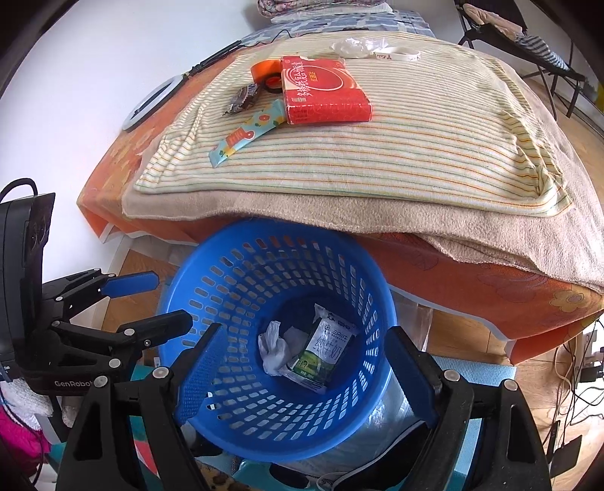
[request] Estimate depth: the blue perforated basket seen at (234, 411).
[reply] 229 mm
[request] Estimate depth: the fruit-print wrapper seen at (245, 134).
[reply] 207 mm
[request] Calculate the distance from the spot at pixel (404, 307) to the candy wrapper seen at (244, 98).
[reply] 428 mm
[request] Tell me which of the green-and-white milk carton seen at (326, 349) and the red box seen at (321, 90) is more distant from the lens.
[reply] the green-and-white milk carton
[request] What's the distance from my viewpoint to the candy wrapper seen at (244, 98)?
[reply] 245 mm
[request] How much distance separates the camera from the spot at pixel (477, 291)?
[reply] 194 mm
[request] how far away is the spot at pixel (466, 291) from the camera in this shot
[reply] 208 mm
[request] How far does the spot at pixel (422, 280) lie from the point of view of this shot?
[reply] 234 mm
